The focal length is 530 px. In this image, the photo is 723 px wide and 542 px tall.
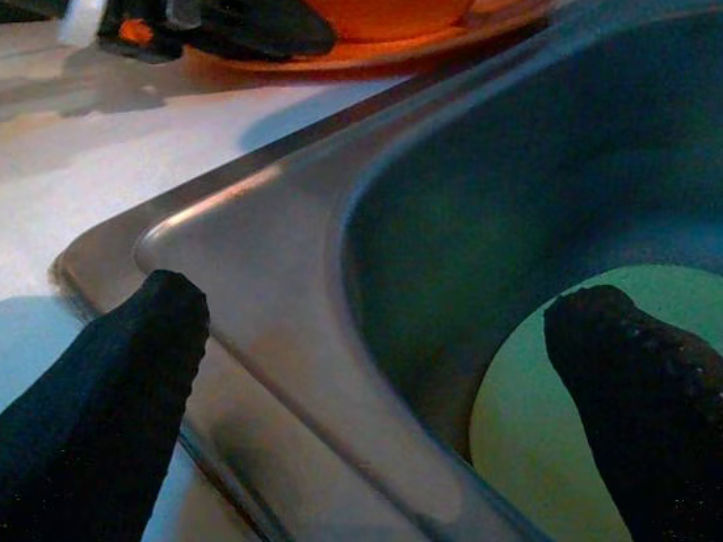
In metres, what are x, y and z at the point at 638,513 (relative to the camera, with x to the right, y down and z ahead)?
(0.040, 0.035, 0.078)

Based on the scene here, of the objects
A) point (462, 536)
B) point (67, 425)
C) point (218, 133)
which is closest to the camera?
point (67, 425)

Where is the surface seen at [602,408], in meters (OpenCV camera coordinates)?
(0.039, 0.023, 0.088)

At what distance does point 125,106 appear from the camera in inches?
9.07

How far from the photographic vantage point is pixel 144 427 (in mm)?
72

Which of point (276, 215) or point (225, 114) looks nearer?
point (276, 215)

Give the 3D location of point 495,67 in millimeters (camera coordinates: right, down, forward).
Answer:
(59, -91, 234)

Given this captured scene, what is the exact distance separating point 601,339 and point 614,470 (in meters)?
0.021

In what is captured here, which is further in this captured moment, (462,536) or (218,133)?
(218,133)

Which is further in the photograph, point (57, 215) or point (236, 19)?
point (236, 19)

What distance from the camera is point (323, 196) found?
0.534 feet

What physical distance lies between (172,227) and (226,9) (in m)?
0.120

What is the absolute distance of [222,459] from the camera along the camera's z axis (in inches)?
3.88

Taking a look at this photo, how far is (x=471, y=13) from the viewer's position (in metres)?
0.282

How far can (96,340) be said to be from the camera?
7.3cm

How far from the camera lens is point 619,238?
1.121 feet

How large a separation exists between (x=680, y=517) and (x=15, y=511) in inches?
3.06

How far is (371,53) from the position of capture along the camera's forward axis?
0.249 meters

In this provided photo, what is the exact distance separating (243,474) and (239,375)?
22mm

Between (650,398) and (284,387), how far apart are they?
0.066 m

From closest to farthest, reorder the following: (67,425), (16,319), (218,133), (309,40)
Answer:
(67,425), (16,319), (218,133), (309,40)

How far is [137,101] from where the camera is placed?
0.766ft

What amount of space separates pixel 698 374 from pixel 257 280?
98mm
